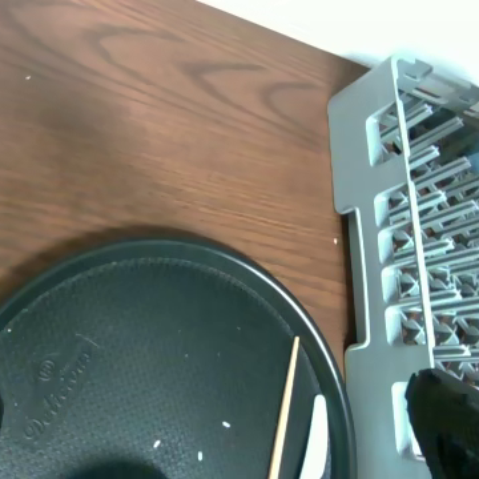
**Question:** left or right of the gripper, the thin wooden chopstick?
**Answer:** right

**Question:** Along the line the hand is pointing, how far ahead of the fingertips does the thin wooden chopstick lie?
**Answer:** 26.7cm

